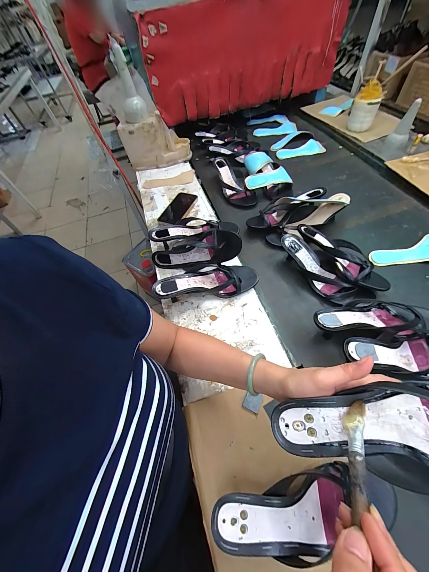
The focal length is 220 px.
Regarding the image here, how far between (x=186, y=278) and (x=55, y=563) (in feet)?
1.431

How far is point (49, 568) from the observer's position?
0.493 feet

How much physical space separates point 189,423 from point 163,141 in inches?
37.93

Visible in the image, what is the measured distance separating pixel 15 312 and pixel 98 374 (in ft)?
0.279

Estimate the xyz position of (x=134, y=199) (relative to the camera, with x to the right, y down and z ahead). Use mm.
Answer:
(-383, -415, 1046)

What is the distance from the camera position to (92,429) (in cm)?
19.1

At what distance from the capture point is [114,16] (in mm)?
1604

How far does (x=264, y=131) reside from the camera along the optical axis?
1046 millimetres

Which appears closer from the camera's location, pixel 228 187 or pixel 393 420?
pixel 393 420

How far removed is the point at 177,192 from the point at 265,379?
720 millimetres

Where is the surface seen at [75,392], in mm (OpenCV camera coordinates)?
(-120, 92, 189)

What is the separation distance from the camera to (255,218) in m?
0.692

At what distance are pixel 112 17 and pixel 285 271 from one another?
2412 millimetres

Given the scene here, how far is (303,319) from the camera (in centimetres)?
51.5

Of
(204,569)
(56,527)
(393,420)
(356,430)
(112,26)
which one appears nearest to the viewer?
(56,527)

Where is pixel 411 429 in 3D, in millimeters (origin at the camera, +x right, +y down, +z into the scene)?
(210, 154, 233)

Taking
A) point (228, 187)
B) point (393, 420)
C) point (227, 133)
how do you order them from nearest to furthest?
1. point (393, 420)
2. point (228, 187)
3. point (227, 133)

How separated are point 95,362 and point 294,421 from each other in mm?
229

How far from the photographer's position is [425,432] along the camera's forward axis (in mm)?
230

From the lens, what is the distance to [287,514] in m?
0.302

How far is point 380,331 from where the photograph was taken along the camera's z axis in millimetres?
422

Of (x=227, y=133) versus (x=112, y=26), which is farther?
(x=112, y=26)

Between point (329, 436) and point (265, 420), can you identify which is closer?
point (329, 436)
